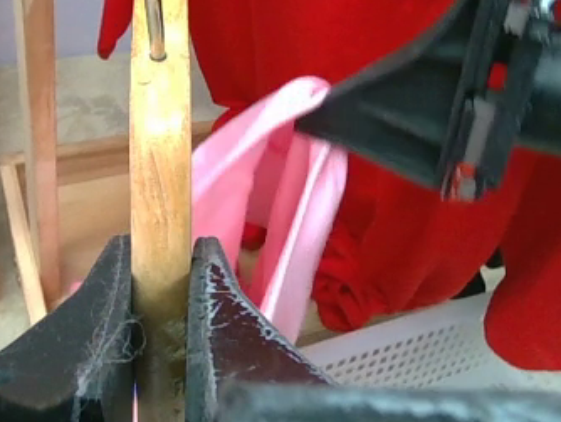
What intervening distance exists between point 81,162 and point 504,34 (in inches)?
18.90

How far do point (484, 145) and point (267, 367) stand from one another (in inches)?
10.39

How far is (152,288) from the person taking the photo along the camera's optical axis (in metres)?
0.114

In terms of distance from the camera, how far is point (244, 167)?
339mm

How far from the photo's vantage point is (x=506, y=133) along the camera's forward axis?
274 mm

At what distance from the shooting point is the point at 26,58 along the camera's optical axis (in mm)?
355

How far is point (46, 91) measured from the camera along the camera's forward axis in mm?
380

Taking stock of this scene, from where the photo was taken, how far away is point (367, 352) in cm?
53.3

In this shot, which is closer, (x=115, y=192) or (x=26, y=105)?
(x=26, y=105)

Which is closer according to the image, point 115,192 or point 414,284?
point 414,284

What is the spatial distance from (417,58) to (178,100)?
0.196 meters

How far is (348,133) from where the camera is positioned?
1.088 feet

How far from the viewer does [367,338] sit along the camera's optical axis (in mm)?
531

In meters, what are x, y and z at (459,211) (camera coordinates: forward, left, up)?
(0.470, -0.122, 0.001)

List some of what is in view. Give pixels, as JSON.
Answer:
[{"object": "hanger", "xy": [160, 84]}]

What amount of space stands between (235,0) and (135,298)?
50.7cm

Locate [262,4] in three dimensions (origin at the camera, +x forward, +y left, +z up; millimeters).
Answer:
(509, 14, 165)

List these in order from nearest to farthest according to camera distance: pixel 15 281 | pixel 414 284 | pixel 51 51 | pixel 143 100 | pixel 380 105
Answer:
pixel 143 100, pixel 380 105, pixel 51 51, pixel 414 284, pixel 15 281
